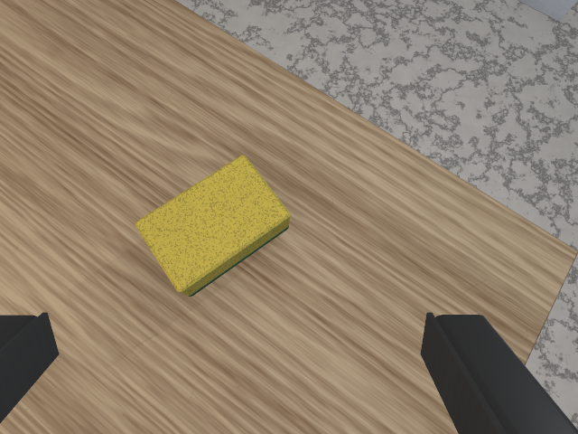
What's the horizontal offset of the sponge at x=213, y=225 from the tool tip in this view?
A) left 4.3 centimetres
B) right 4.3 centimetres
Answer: A
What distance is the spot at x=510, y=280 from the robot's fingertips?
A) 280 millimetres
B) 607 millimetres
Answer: A
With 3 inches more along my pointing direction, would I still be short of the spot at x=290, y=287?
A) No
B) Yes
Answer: B
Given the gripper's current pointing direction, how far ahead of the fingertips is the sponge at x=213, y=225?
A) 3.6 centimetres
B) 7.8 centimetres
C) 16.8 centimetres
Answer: C
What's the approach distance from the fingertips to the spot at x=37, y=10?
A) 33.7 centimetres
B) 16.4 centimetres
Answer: A
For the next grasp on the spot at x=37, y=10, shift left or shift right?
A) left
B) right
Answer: A
